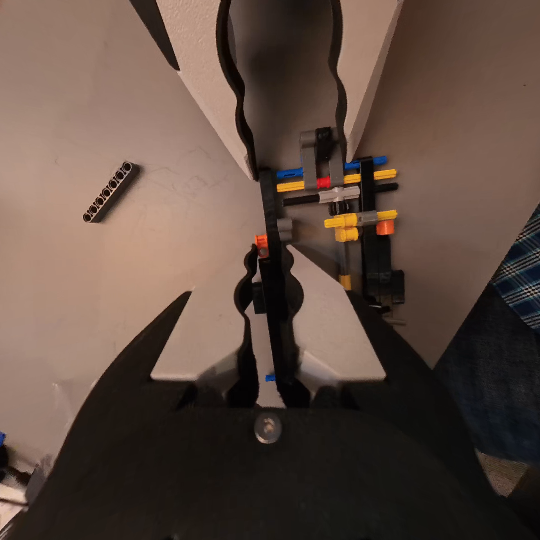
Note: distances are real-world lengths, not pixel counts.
1. Tell me the distance between point 529,445 and point 67,384.
395 mm
2. Estimate depth: point 89,212.
163 mm
3. Estimate how far from the lens point 67,384 is.
204 mm
4. Give me the direct distance from point 368,4 to point 476,56.
98 mm
5. Which is the more distant of point 529,445 and point 368,4?
point 529,445
